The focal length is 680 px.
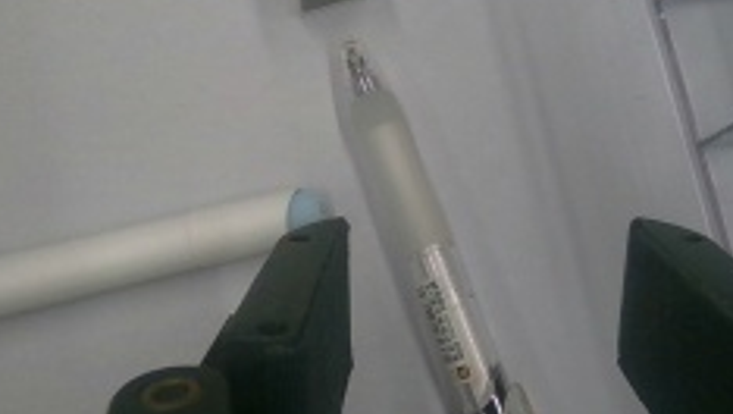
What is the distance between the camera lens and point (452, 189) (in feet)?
0.544

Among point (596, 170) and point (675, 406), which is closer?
point (675, 406)

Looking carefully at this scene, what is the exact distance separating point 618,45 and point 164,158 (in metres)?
0.119

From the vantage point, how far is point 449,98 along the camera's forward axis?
0.170 meters

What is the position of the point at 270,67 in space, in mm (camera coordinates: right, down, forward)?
(-23, -34, 168)

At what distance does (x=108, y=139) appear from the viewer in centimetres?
16.2

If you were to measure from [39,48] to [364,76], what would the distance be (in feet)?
0.249

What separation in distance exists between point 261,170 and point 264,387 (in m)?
0.097

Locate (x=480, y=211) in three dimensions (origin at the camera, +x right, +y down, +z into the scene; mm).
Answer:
(28, 1, 165)

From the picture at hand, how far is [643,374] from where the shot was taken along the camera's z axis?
0.300ft

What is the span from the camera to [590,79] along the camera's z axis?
6.87 inches

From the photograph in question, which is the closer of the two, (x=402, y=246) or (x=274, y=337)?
(x=274, y=337)

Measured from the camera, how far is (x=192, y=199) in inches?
6.31

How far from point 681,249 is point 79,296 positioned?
0.394 ft

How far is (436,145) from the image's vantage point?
6.61 inches

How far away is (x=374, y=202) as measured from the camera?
163 millimetres

